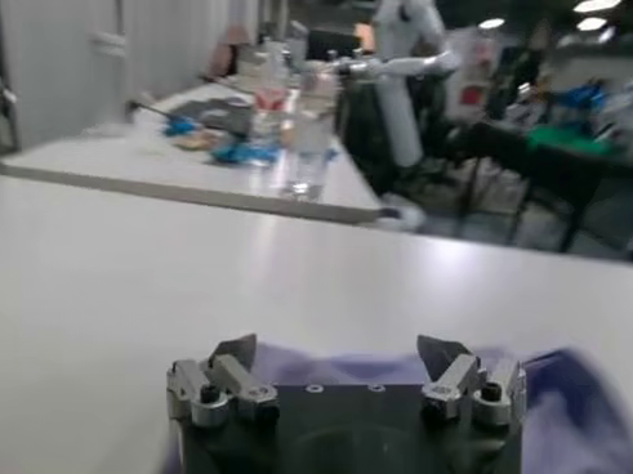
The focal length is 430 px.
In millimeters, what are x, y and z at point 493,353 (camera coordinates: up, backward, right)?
(-103, -372, 155)

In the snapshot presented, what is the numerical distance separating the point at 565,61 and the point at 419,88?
3.415 m

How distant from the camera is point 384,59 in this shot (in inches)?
83.69

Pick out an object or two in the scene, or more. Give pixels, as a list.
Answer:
- purple cloth [564, 414]

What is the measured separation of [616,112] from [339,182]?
7.156 meters

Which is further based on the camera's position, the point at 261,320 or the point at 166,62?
the point at 166,62

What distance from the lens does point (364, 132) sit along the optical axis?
3034 millimetres

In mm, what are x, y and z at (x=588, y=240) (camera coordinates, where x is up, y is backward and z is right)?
(-26, -3274, 2092)

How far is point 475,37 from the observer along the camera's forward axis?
485.7cm

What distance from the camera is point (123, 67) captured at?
0.840 meters

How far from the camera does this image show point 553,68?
233.09 inches

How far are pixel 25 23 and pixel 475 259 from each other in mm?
2154

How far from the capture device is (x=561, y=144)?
92.77 inches

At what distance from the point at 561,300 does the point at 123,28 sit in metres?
3.141

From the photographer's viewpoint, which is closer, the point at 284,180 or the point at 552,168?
the point at 284,180

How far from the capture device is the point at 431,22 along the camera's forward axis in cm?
195.0

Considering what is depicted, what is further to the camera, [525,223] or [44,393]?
[525,223]

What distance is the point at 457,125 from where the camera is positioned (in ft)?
12.271
